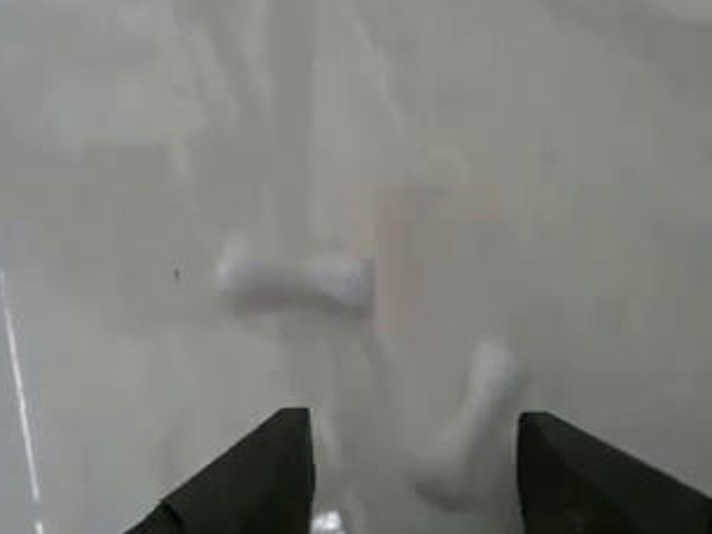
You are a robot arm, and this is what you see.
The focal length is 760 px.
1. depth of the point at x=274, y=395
0.11 metres
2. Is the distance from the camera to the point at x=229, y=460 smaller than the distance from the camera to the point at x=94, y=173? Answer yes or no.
yes
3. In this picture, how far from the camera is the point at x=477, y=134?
0.14 metres
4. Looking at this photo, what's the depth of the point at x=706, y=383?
0.12 metres
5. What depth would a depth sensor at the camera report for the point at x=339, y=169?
0.13 metres
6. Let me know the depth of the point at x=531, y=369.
0.12 metres
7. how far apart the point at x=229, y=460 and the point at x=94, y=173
0.06 metres
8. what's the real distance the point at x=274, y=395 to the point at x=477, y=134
0.06 metres
